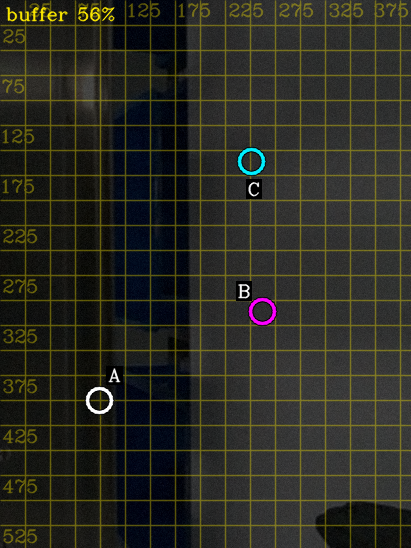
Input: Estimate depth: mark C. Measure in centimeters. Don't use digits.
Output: Forty-eight centimetres.
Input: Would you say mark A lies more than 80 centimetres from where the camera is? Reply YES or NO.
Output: NO.
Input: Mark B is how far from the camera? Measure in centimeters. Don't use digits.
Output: Forty-seven centimetres.
